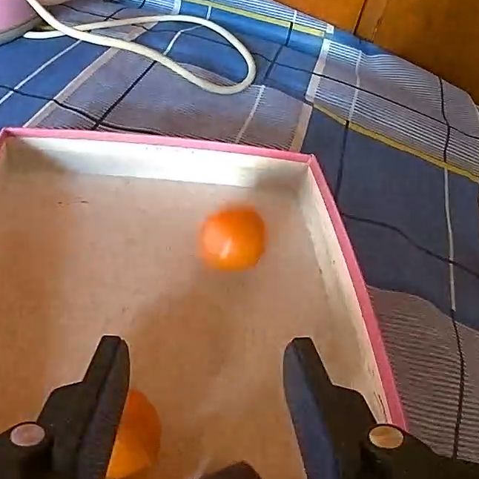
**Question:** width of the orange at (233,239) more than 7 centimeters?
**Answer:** no

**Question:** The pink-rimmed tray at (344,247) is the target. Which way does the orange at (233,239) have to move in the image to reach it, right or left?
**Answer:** right

